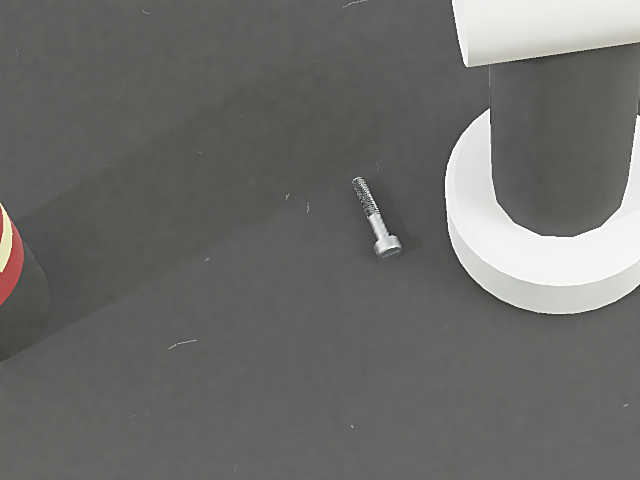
1. So how far away from us is the bolt located at x=385, y=241 in this picture in millimeters?
629
2. Where along the depth axis is point x=541, y=212, counting from the camera in millimeters?
578
3. is point x=579, y=191 further away than 1000 millimeters from cam
Write 1 for yes and 0 for no.
0
4. Find the depth of point x=179, y=225. [millimeters]
658
